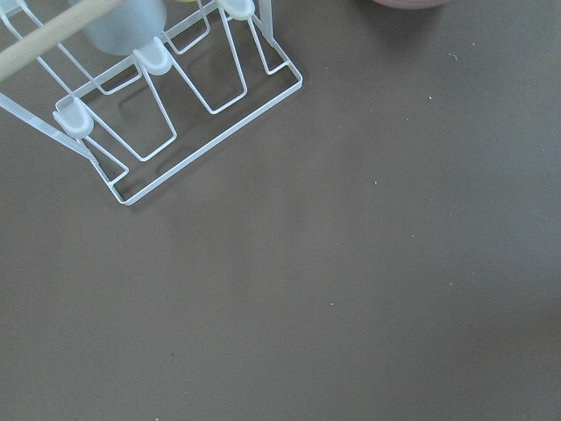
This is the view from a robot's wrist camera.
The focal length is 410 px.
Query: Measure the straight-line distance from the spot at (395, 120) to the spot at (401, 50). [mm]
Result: about 80 mm
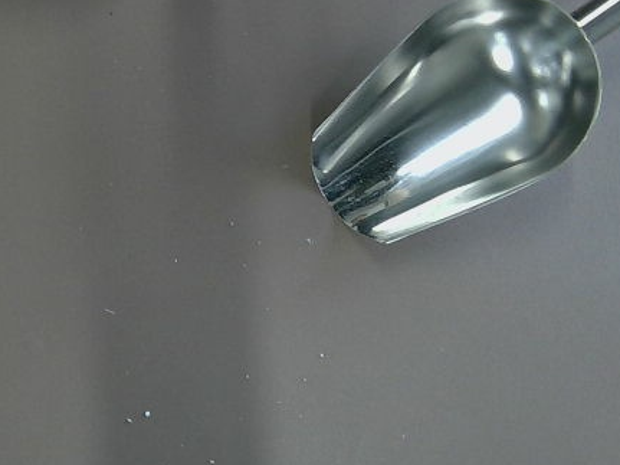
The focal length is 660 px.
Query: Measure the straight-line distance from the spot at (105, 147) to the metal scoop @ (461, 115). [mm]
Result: about 194 mm
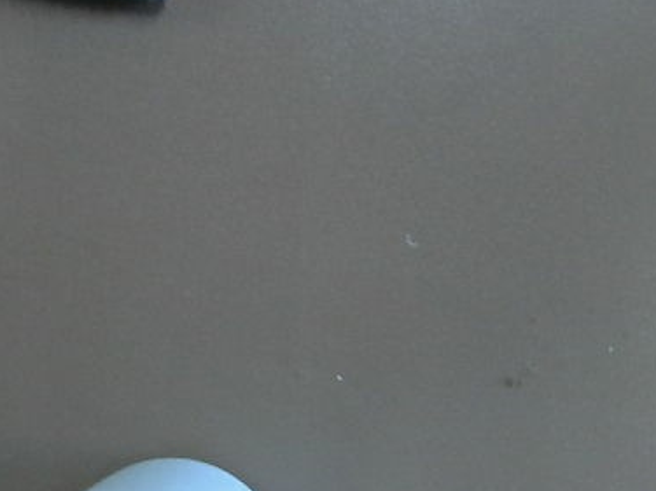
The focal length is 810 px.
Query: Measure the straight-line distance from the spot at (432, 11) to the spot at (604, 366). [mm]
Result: about 103 mm
